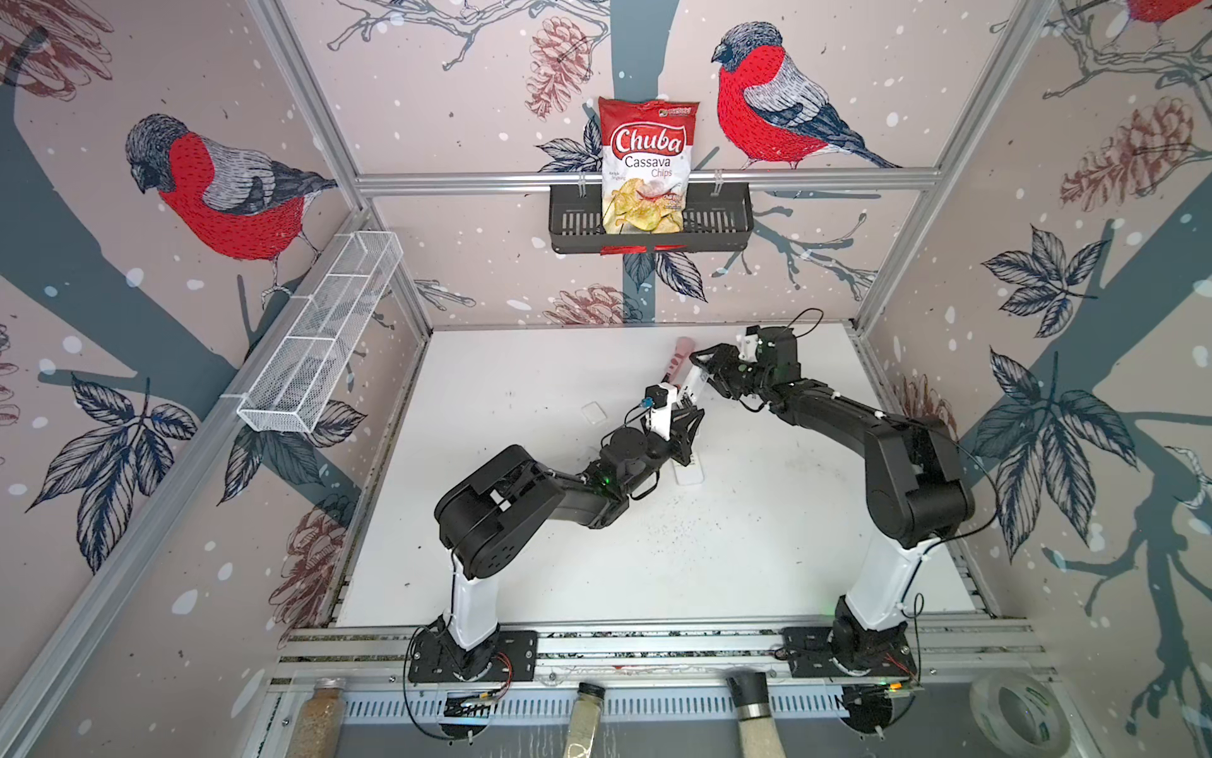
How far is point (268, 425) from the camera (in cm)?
67.0
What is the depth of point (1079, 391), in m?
0.668
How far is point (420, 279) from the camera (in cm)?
116.6
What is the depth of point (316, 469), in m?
0.852
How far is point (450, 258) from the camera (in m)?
1.121
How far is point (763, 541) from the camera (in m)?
0.895
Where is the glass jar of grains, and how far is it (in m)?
(320, 721), 0.658 m
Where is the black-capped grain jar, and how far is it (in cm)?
(759, 737), 65.2 cm
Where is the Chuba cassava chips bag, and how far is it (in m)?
(647, 144), 0.839 m
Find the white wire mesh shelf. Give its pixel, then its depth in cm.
(356, 270), 91.3 cm
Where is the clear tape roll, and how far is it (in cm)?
(1027, 716), 70.2 cm
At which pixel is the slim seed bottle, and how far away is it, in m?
(585, 718), 0.664 m
